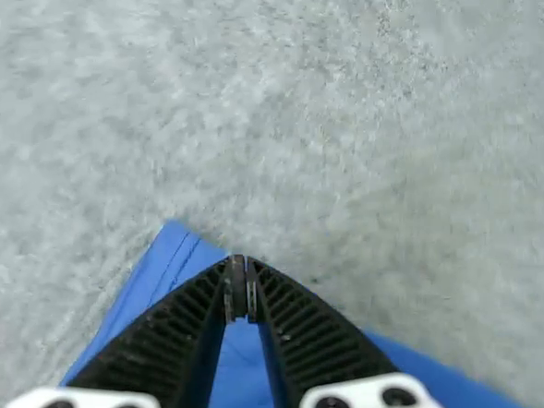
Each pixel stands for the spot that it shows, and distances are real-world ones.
From the spot at pixel <474, 186> to the spot at pixel <199, 88> it is 161 millimetres.
The picture puts the spot at pixel <361, 13> at a depth of 242 millimetres.
From the viewpoint of this photo, the spot at pixel <199, 88> is 219 millimetres away.
As far as I can tell, the spot at pixel <198, 356> is 91 millimetres from the camera.
Between the spot at pixel <175, 267> and the spot at pixel <429, 172>, the distance is 148 millimetres.
For the spot at pixel <474, 186> versus the spot at pixel <175, 267>, the deeper object is the spot at pixel <474, 186>.
distance from the spot at pixel <198, 356> to the spot at pixel <361, 13> is roughly 218 millimetres
